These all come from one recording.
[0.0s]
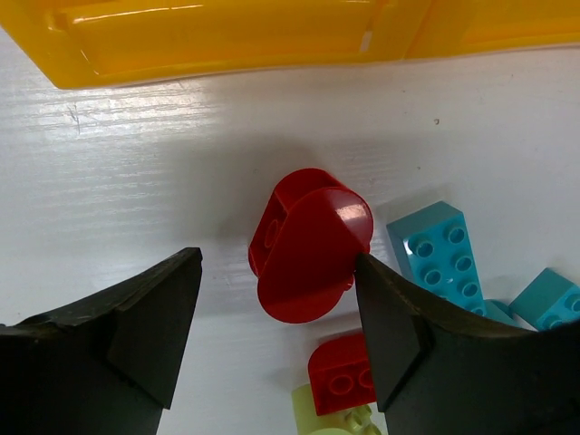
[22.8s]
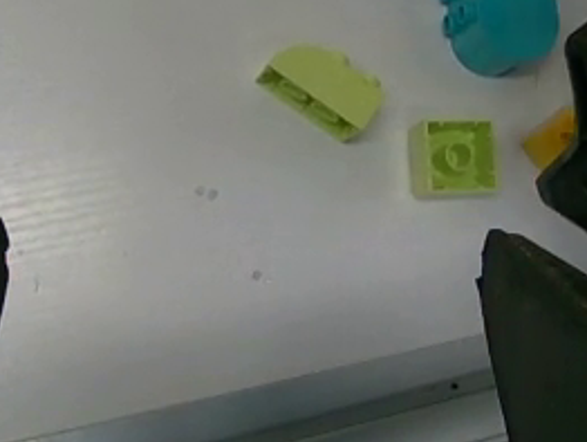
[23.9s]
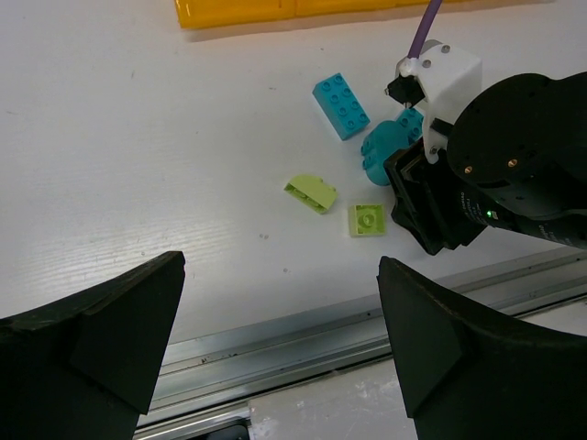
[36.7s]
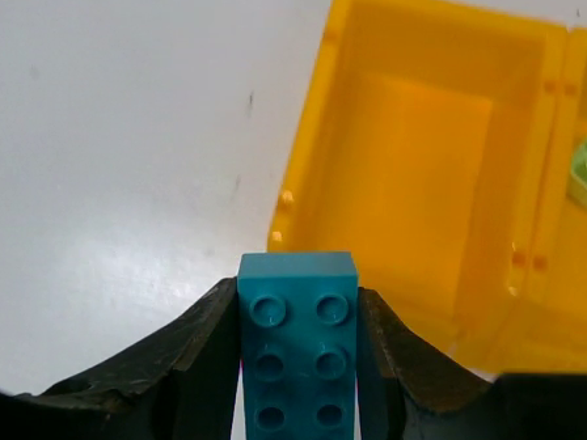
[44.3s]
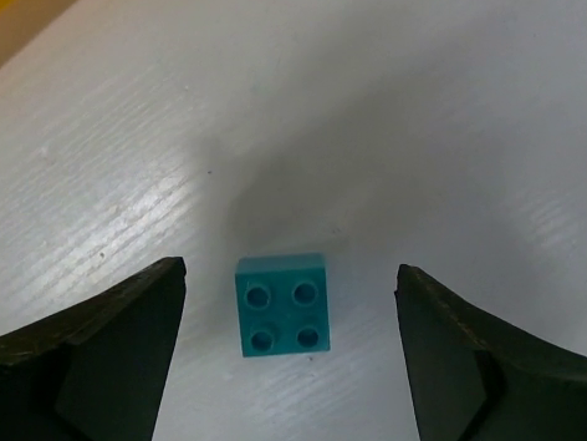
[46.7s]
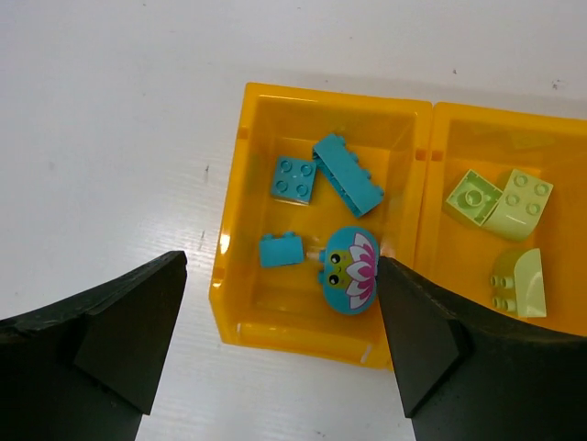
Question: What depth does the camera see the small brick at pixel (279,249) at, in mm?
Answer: around 267 mm

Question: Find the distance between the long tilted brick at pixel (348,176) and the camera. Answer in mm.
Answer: around 266 mm

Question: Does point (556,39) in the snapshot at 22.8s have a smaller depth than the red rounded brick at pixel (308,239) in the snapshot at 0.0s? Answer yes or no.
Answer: no

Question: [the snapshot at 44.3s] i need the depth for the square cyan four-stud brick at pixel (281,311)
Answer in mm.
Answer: around 169 mm

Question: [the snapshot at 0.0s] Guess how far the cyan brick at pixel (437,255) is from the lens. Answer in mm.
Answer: around 168 mm

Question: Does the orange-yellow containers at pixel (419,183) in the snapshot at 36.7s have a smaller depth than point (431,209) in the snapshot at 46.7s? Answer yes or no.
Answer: no

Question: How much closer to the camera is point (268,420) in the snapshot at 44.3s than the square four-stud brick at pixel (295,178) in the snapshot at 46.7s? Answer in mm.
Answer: 83 mm

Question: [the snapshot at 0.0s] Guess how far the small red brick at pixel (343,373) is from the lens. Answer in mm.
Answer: around 181 mm

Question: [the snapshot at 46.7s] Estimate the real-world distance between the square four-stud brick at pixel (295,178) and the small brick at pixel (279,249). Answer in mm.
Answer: around 57 mm

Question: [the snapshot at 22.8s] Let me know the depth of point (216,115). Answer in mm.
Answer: around 375 mm

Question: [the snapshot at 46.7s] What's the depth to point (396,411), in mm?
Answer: around 279 mm

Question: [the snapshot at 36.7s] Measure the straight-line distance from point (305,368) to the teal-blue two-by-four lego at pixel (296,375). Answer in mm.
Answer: around 3 mm

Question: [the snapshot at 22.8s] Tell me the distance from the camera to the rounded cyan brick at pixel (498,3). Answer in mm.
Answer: around 374 mm

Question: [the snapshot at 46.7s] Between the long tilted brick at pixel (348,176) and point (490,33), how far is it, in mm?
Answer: around 183 mm

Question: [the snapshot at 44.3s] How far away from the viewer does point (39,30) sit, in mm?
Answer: around 170 mm

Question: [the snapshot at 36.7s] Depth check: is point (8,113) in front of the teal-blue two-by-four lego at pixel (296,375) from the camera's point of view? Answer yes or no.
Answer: no

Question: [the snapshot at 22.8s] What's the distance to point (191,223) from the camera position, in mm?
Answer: around 370 mm

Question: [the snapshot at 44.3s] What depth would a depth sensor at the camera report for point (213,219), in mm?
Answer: around 183 mm

